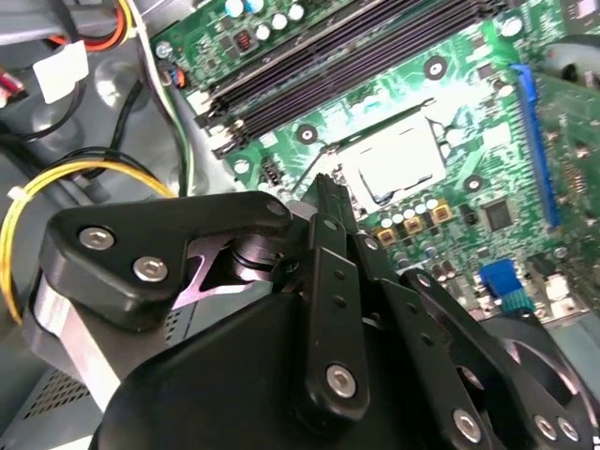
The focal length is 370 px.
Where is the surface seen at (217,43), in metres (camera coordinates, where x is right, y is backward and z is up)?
(-0.041, -0.186, 0.090)

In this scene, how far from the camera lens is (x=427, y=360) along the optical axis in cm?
7.7

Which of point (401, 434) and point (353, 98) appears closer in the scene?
point (401, 434)

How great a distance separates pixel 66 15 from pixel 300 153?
0.126m

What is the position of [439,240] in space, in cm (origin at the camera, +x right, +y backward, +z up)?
(9.4, -24.8, -1.2)

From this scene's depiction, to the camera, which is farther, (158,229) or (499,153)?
(499,153)

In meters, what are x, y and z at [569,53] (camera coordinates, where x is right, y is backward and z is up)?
(0.111, -0.151, 0.070)

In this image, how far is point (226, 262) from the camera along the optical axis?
11.1 centimetres

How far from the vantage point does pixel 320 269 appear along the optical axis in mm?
90

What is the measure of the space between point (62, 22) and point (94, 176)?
0.131m

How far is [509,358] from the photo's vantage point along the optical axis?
0.319ft

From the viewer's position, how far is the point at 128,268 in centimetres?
7.1

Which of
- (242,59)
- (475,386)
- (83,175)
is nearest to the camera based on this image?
(475,386)

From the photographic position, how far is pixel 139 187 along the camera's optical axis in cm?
24.1

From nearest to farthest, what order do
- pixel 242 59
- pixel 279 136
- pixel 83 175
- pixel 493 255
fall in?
pixel 242 59 < pixel 279 136 < pixel 83 175 < pixel 493 255

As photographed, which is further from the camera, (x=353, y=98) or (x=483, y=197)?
(x=483, y=197)

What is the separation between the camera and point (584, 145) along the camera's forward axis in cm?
16.0

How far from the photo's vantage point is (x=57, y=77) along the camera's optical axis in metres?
0.121

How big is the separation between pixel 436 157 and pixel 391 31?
0.240 feet

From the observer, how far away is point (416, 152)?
210mm

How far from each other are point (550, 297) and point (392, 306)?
20.4cm

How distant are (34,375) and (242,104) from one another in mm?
166

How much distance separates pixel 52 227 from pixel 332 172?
0.167m
